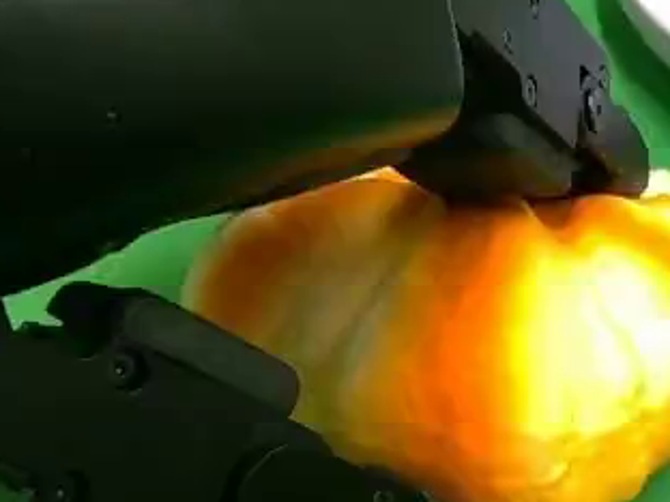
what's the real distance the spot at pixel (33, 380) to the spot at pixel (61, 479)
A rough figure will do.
1 centimeter
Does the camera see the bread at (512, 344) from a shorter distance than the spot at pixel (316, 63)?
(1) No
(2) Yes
1
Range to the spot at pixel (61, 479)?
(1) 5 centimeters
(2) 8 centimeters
2
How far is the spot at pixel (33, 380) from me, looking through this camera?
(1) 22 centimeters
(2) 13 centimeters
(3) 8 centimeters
3
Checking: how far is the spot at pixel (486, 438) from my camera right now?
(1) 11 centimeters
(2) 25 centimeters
1
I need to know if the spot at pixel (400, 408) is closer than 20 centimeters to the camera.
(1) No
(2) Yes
2
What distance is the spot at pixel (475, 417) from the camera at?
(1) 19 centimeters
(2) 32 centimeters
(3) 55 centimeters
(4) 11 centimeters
4
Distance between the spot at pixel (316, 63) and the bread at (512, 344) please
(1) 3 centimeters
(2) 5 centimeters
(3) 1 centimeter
2
